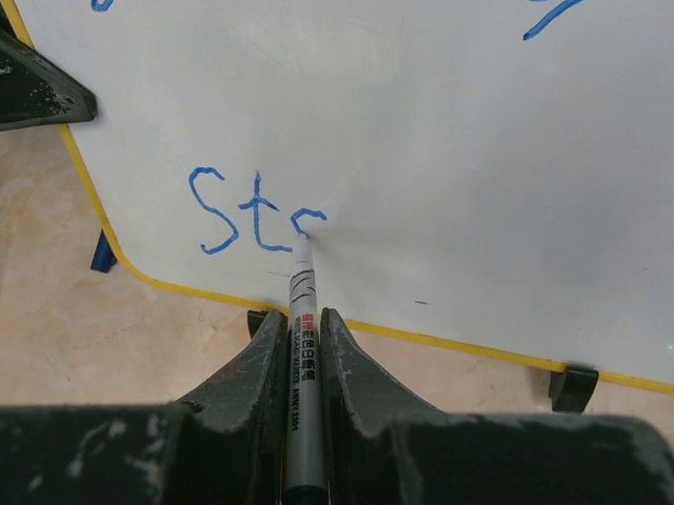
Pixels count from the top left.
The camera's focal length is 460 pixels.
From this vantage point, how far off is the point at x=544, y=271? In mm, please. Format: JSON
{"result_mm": 187}

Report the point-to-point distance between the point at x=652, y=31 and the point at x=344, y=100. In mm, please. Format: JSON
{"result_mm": 93}

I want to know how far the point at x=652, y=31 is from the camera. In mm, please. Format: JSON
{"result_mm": 128}

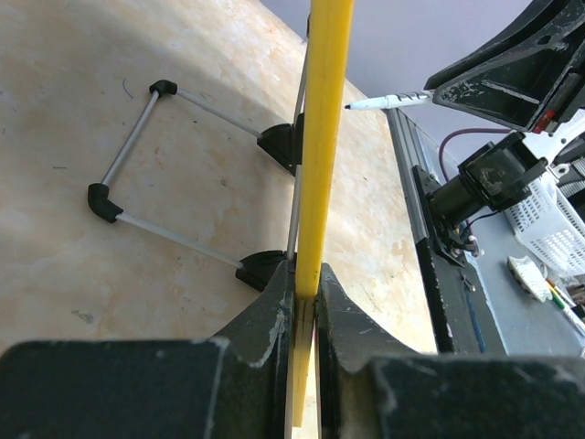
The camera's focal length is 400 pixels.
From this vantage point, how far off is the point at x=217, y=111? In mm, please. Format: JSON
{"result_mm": 363}

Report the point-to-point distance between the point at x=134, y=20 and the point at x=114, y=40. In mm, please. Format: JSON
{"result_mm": 50}

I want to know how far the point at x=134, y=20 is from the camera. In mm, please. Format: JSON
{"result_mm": 362}

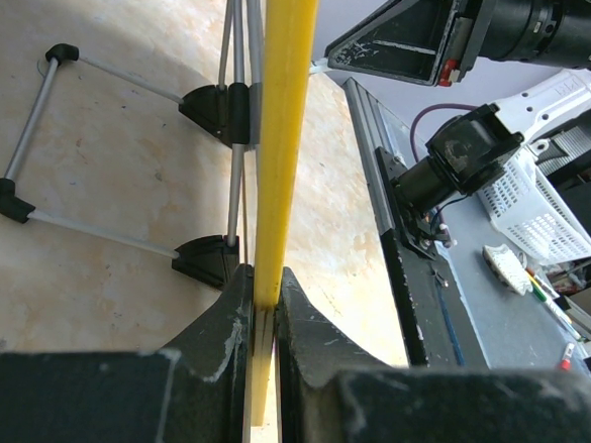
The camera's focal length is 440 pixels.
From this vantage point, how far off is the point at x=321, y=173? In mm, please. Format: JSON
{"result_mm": 495}

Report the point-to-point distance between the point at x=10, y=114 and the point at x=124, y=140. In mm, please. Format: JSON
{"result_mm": 73}

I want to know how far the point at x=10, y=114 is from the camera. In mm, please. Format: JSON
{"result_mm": 238}

